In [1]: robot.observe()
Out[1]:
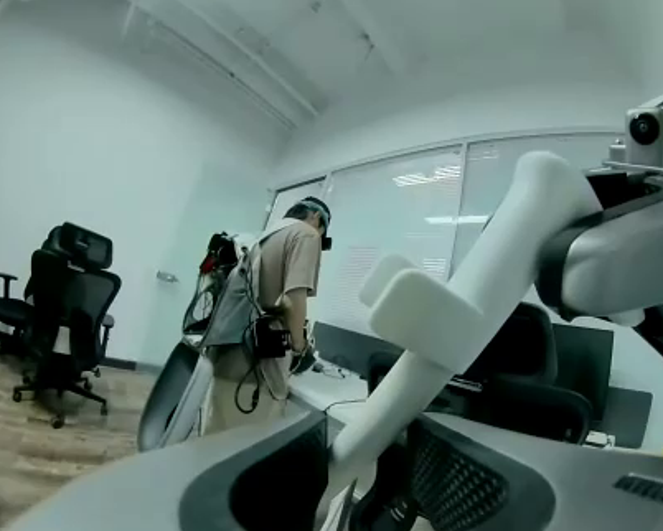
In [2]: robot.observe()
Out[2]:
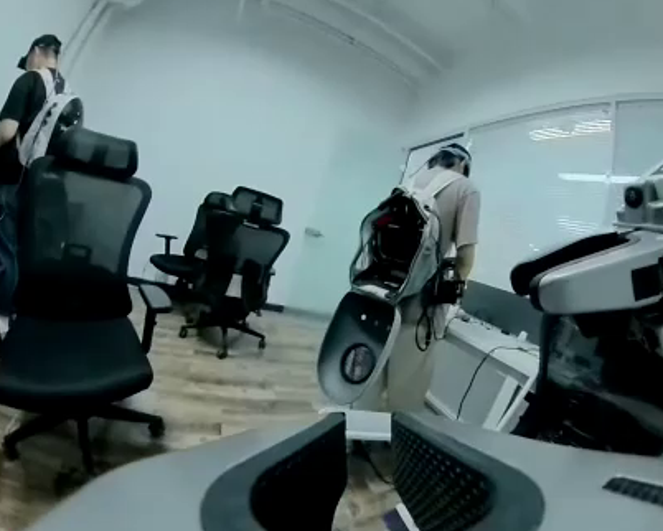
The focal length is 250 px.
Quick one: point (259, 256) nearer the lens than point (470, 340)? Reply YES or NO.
NO

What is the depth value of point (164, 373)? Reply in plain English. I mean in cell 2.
The distance from the camera to point (164, 373) is 129 cm.

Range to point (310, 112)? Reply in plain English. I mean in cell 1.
The z-distance from the camera to point (310, 112) is 313 cm.

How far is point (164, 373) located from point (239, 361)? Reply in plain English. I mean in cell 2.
Taking depth into account, point (164, 373) and point (239, 361) are 52 cm apart.

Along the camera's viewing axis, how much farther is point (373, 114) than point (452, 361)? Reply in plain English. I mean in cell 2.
Point (373, 114) is more remote from the camera than point (452, 361) by 152 cm.

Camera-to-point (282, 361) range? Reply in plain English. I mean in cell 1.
Point (282, 361) lies at roughly 86 cm from the camera.

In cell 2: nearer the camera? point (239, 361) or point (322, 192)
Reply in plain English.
Weighing point (239, 361) against point (322, 192) for camera distance, the nearer is point (239, 361).

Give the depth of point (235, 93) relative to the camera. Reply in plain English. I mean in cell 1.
Seen from the camera, point (235, 93) lies at a depth of 282 cm.

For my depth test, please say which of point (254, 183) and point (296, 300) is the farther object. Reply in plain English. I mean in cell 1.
Comparing point (254, 183) with point (296, 300), the object at greater depth is point (254, 183).

